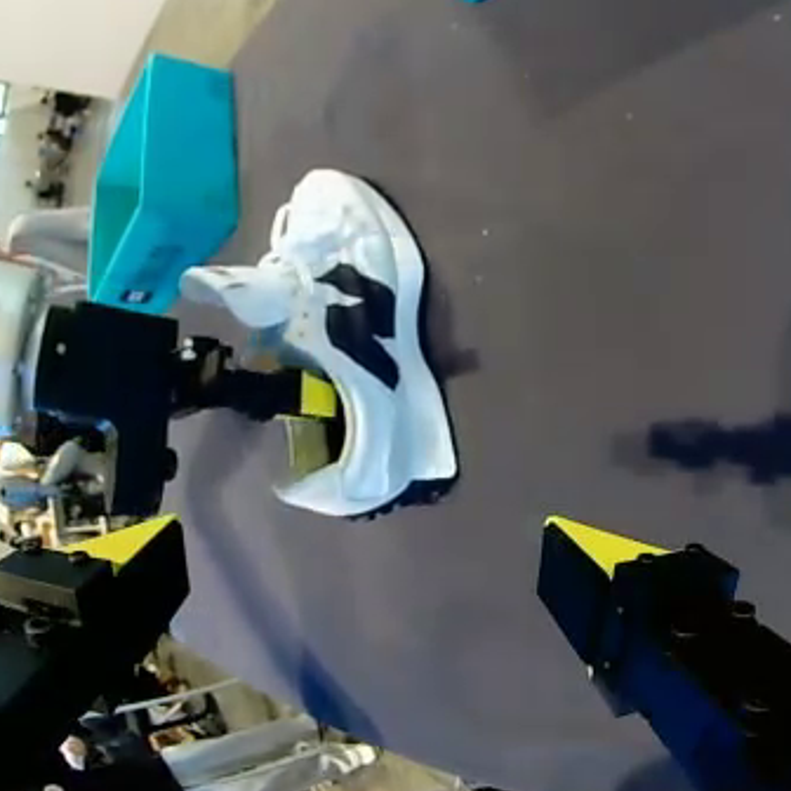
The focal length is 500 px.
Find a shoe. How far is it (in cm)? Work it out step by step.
Pixel: (340, 278)
Opposite edges: (276, 218), (404, 491)
Apparent span = √((404 − 276)² + (491 − 218)²) = 302 px
True span ≈ 22.4 cm
Distance = focal length × true span ÷ apparent span = 500 × 22.4 ÷ 302 = 37.1 cm
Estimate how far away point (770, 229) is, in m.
0.190
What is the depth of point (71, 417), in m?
0.235
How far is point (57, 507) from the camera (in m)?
4.074
